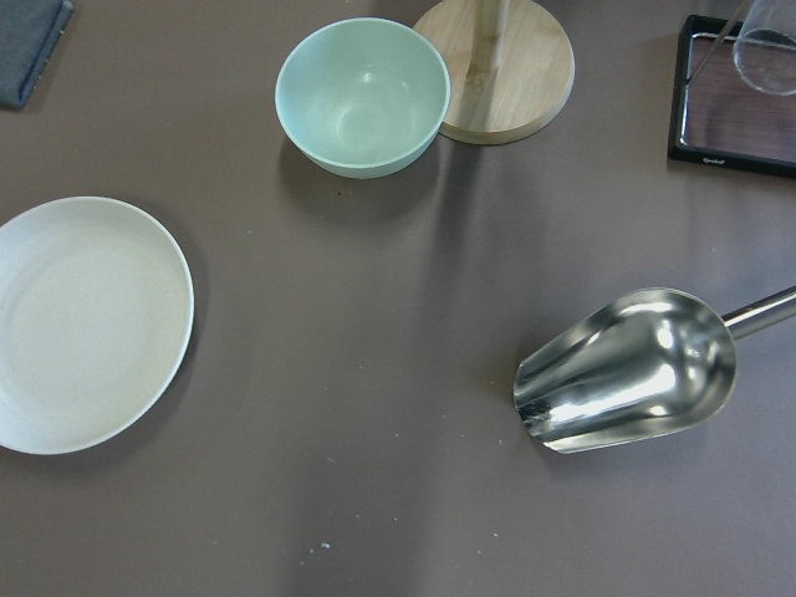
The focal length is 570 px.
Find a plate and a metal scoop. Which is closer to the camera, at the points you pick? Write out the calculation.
Plate: at (97, 289), depth ≈ 46.8 cm
Metal scoop: at (644, 367), depth ≈ 40.3 cm
Compare the depths: 40.3 < 46.8
Answer: metal scoop
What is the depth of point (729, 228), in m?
0.455
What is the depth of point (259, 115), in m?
0.507
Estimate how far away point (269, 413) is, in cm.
43.4
